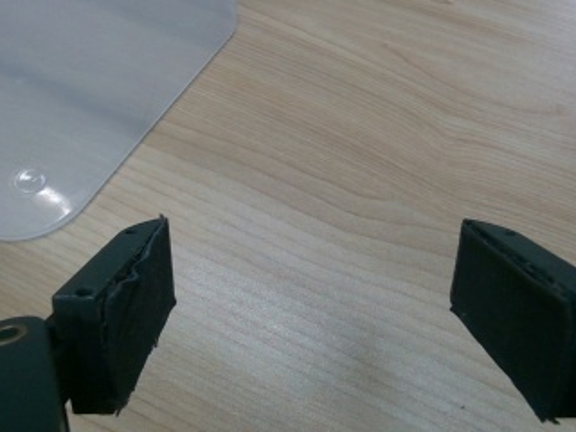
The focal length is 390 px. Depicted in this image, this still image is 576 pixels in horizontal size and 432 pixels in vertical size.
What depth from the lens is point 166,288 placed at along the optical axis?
0.302 feet

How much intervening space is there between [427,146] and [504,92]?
0.198 ft

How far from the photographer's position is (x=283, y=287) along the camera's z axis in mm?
149

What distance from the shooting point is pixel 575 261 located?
0.532 ft

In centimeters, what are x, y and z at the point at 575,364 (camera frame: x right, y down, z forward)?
(4.8, 2.5, 6.7)

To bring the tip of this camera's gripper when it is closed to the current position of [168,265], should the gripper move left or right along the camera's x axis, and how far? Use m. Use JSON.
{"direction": "left", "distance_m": 0.035}

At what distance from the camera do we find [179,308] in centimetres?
14.2

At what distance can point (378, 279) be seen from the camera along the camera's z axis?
6.01 inches

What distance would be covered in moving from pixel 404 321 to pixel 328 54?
14.2 centimetres

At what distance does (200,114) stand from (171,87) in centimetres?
2.3

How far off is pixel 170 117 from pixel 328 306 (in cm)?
11.2

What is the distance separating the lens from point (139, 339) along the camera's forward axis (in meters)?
0.076

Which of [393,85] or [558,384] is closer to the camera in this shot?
[558,384]

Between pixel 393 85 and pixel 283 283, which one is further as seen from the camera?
pixel 393 85

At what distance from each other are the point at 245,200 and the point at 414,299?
7.8cm

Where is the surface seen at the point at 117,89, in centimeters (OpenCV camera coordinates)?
(-8.3, -6.2, 18.8)

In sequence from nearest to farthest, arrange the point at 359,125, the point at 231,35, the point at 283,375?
the point at 283,375 < the point at 359,125 < the point at 231,35

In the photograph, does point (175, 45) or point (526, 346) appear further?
point (175, 45)

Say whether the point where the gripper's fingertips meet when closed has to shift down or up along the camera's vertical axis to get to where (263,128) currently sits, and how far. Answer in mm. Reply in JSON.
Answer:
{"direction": "up", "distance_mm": 47}

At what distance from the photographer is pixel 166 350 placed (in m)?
0.135

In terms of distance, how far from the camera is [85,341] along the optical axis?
6.3 cm

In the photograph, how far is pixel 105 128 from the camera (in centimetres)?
17.6

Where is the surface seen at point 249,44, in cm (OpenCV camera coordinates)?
(-2.1, -9.3, 21.0)

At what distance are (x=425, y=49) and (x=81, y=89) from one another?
181mm

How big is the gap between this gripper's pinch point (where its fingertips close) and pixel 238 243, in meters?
0.050

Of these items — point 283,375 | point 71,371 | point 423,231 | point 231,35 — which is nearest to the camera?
point 71,371

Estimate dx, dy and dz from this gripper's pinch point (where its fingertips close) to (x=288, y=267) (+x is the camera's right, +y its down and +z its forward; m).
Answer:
(-0.006, 0.014, 0.040)
